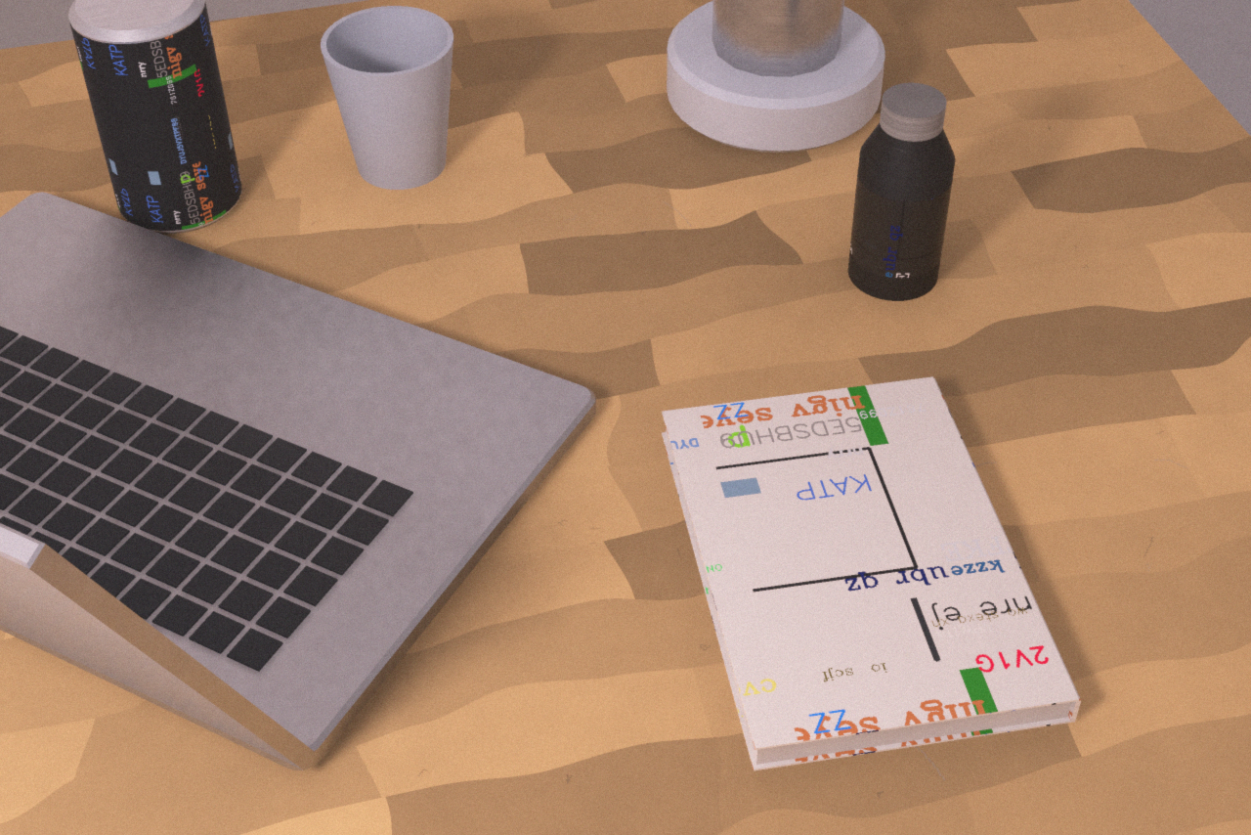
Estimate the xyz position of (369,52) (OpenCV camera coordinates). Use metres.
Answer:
(-0.138, -0.198, 0.935)

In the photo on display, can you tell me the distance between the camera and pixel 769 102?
3.071 feet

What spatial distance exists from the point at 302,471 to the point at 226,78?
0.353 metres

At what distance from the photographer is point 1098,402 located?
0.810 m

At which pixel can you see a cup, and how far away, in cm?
(397, 103), 89.1 cm

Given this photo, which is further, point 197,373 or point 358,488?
point 197,373

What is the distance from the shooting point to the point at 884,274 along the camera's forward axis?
85.5cm

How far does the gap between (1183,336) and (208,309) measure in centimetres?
47.8

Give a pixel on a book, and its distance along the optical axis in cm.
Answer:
(859, 575), 71.5 cm

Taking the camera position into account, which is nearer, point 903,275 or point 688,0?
point 903,275

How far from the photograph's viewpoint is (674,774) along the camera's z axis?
66.2cm

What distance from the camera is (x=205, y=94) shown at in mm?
868

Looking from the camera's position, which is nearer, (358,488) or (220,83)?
(358,488)

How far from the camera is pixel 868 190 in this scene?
0.831 metres

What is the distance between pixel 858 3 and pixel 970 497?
1.444 ft

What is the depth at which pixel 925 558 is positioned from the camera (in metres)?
0.721

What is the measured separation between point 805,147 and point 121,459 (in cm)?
40.9

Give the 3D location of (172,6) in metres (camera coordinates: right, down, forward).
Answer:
(-0.221, -0.201, 0.843)

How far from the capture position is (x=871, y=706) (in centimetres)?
66.6
